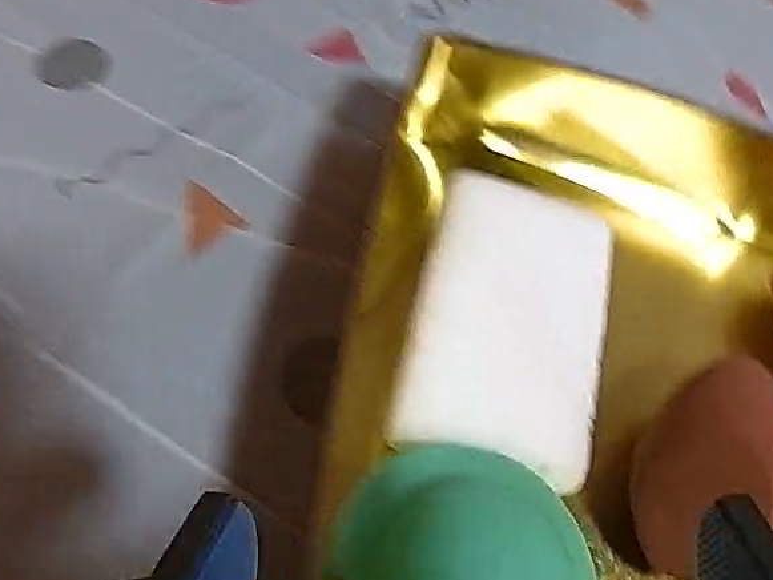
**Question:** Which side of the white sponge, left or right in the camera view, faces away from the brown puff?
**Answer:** left

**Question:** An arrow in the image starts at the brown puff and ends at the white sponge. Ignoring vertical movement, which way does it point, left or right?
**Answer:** left

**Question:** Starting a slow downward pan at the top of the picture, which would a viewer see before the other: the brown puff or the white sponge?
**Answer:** the white sponge

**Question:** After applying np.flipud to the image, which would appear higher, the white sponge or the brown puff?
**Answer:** the brown puff

